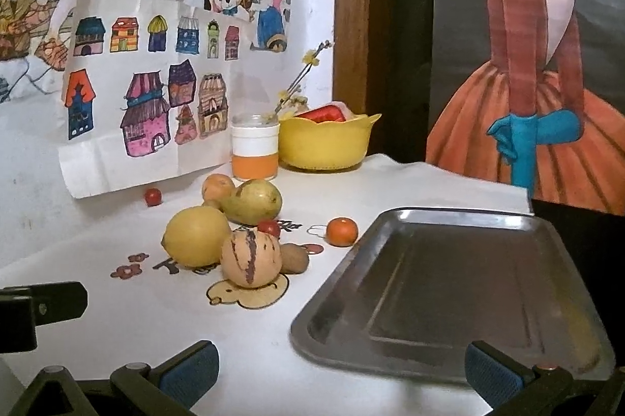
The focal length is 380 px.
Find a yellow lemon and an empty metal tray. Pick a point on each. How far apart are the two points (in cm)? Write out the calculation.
Yellow lemon: at (196, 236), depth ≈ 30.7 cm
Empty metal tray: at (444, 288), depth ≈ 30.3 cm
Difference across the image ≈ 21.1 cm
Depth difference = 30.7 - 30.3 = 0.4 cm
Total distance = √(difference across the image² + depth difference²) = √(21.1² + 0.4²) = 21.1 cm
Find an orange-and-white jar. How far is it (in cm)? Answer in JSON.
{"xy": [255, 151], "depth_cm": 58.9}
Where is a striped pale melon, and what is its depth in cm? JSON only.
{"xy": [251, 258], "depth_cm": 27.7}
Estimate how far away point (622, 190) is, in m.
0.811
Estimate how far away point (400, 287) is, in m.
0.307
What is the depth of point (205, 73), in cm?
51.0
